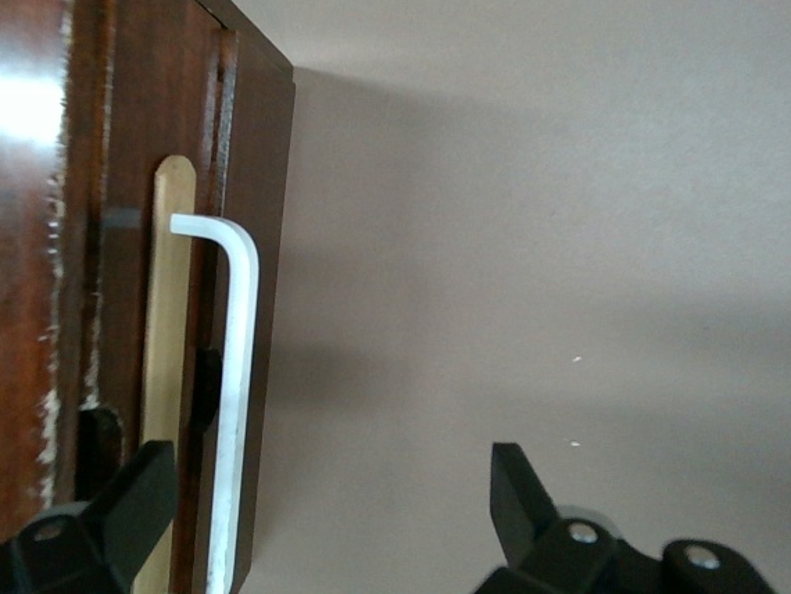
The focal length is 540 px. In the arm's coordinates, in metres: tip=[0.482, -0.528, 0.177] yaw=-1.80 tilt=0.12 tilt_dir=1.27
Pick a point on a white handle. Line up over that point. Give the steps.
White handle: pixel (215, 229)
Going straight down, the gripper lands at: (384, 339)
Gap right in the image ≈ -0.047 m
Gap up in the image ≈ 0.074 m
Image right, in the arm's axes = (cos(yaw), sin(yaw)) = (cos(-1.80), sin(-1.80)) = (-0.227, -0.974)
Image up, in the arm's axes = (-sin(yaw), cos(yaw)) = (0.974, -0.227)
Move = gap right * image right + gap up * image up = -0.047 * (-0.227, -0.974) + 0.074 * (0.974, -0.227) = (0.083, 0.029) m
New position = tip + move = (0.482, -0.528) + (0.083, 0.029) = (0.565, -0.499) m
Distance to move = sqrt(0.083^2 + 0.029^2) = 0.088 m
Already lined up (within 0.02 m)? 0.088 >= 0.02, so no
